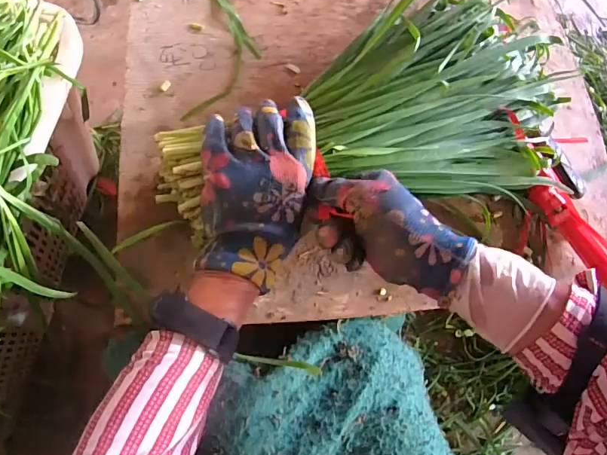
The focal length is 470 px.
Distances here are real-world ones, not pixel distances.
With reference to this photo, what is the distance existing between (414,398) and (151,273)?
27.0 cm

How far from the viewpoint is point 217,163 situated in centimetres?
33.9

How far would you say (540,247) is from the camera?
1.598 feet

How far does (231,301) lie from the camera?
328 mm

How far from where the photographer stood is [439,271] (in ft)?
1.012

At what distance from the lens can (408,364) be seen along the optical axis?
1.383 ft

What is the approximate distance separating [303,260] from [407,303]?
0.370 feet

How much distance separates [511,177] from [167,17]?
403 mm

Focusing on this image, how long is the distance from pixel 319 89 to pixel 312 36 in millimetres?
133

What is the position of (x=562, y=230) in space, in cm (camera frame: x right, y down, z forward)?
(30.9, 1.3, 48.7)

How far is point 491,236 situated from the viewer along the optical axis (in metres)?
0.479

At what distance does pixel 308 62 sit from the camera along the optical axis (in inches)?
18.63

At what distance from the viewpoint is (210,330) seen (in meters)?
0.304

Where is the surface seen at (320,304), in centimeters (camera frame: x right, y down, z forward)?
(1.6, 7.0, 42.2)

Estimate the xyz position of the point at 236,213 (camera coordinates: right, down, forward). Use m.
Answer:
(-0.050, -0.010, 0.344)

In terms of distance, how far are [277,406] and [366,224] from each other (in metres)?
0.161

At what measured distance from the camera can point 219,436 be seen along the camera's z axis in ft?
1.072

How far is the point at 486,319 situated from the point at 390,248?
8.7 centimetres
